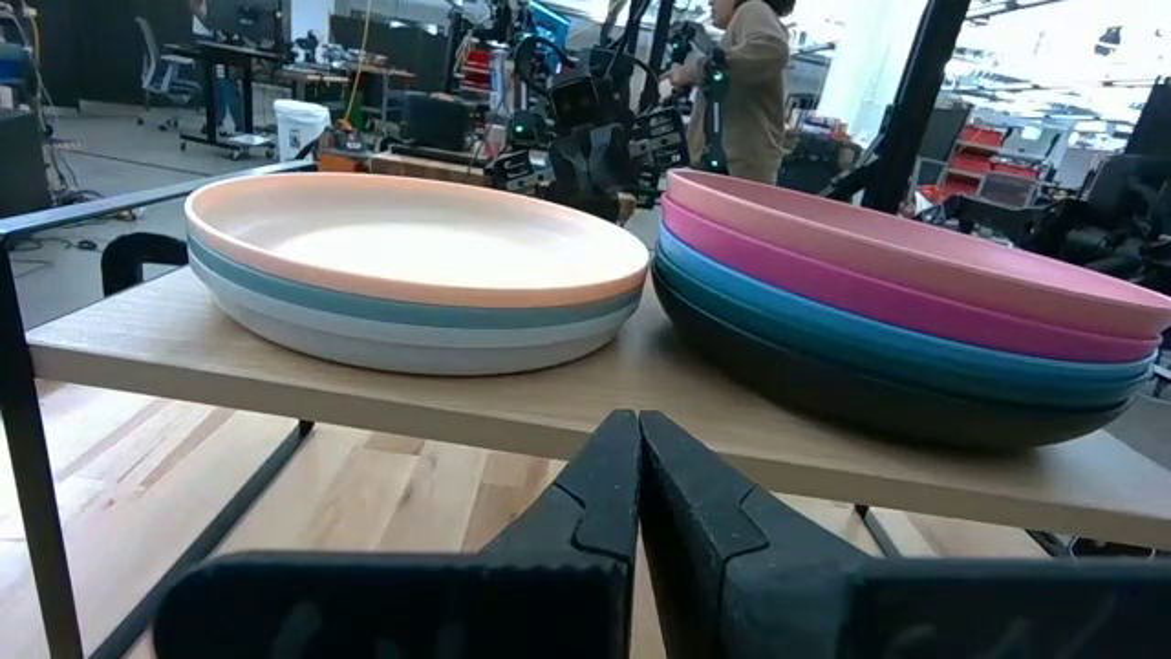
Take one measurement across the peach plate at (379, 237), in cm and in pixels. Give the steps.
True size ~ 17.2 cm
Edge pixels: (186, 211), (644, 269)
Size in the image = sqrt((644 - 186)**2 + (269 - 211)**2) = 462 px
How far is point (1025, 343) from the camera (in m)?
0.18
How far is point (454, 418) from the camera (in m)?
0.19
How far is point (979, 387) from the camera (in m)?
0.19
